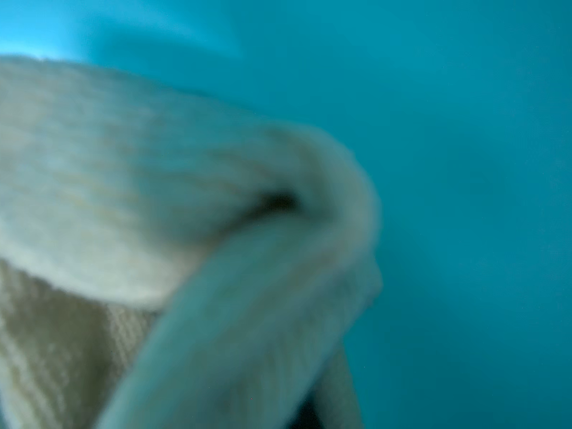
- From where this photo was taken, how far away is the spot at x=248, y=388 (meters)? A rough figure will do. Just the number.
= 0.08
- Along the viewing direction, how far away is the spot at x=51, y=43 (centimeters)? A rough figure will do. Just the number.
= 7
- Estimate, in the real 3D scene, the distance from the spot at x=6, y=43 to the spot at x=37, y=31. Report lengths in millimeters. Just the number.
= 9
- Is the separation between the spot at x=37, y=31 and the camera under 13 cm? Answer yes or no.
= yes
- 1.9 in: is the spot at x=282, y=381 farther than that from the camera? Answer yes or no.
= yes
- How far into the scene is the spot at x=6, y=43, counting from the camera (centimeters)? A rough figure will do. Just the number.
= 6
